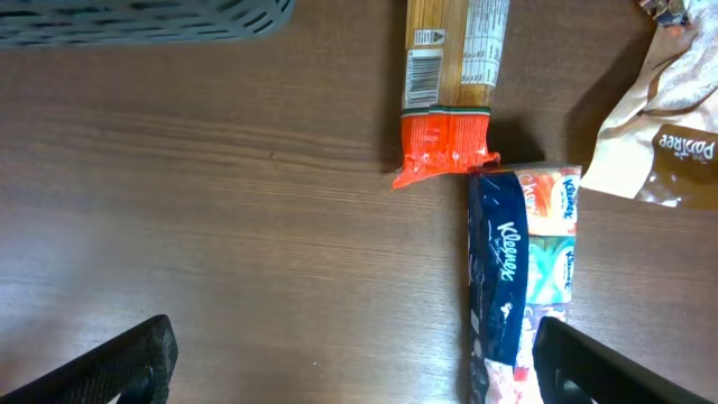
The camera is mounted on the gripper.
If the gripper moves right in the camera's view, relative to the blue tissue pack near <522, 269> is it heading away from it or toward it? Toward it
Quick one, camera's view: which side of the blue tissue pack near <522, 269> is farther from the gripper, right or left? Right
